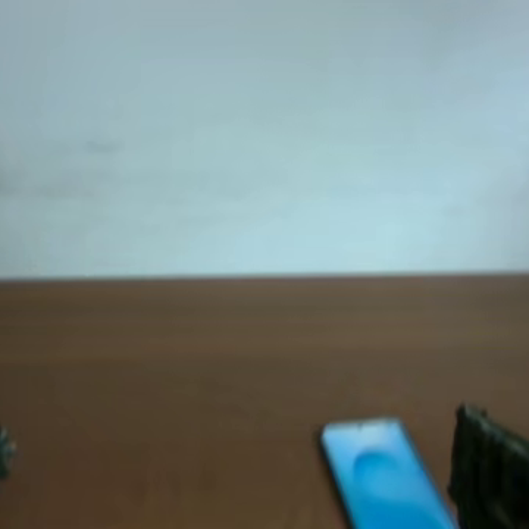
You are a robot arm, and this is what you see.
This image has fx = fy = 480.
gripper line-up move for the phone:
11.8 centimeters to the right, 24.8 centimeters down
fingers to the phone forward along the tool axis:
18.5 centimeters
